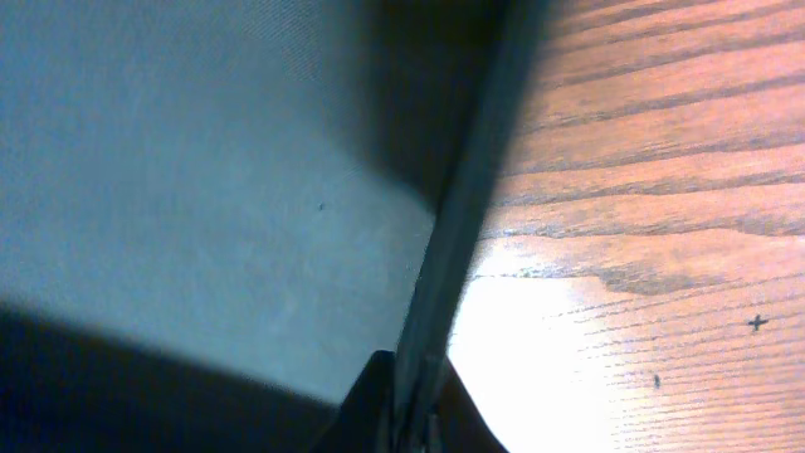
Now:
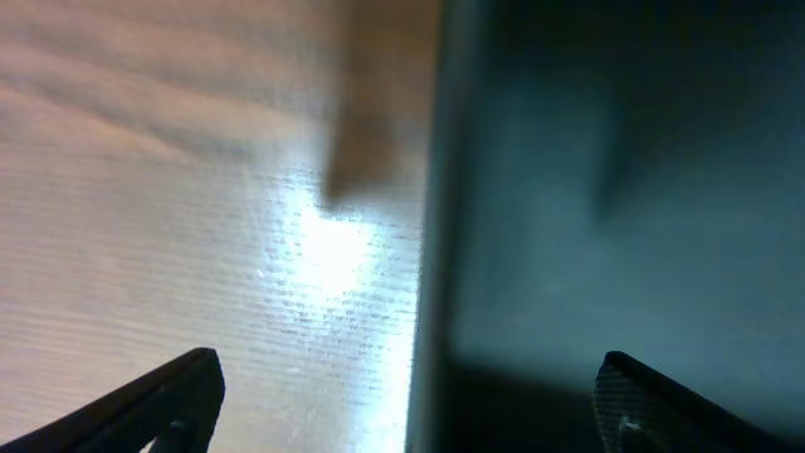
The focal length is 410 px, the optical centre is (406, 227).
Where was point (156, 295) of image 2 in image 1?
out of view
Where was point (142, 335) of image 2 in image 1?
out of view
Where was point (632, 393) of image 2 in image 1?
on the gripper
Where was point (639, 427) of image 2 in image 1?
on the gripper
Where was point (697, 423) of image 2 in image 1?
on the gripper
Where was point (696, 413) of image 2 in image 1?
on the gripper
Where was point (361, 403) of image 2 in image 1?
out of view
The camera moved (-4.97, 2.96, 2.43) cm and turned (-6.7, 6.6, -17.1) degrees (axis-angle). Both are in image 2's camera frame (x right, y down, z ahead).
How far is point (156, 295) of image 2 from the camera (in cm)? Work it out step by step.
Match in image 1: out of view, so can't triangulate
Estimated depth ≈ 16.1 cm
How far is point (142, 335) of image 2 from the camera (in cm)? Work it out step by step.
Match in image 1: out of view, so can't triangulate
Estimated depth ≈ 17.0 cm
